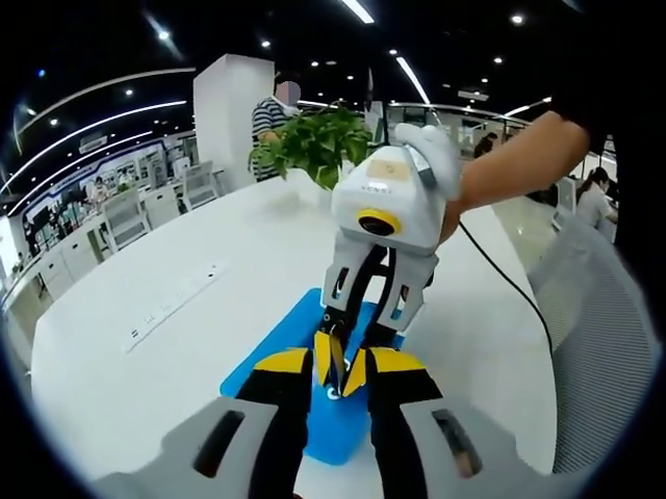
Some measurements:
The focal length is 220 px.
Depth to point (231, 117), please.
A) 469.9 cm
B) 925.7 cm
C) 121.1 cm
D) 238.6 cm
D) 238.6 cm

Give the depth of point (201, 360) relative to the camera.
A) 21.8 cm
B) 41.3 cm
A) 21.8 cm

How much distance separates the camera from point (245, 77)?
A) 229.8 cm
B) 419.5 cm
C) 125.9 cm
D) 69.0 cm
A) 229.8 cm

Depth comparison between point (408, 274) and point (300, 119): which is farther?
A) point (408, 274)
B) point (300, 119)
B) point (300, 119)

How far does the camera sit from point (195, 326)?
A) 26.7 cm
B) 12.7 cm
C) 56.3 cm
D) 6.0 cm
A) 26.7 cm

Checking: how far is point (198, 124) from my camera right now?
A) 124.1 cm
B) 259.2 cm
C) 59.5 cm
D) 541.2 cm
B) 259.2 cm

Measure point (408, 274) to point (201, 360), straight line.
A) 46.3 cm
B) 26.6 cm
B) 26.6 cm

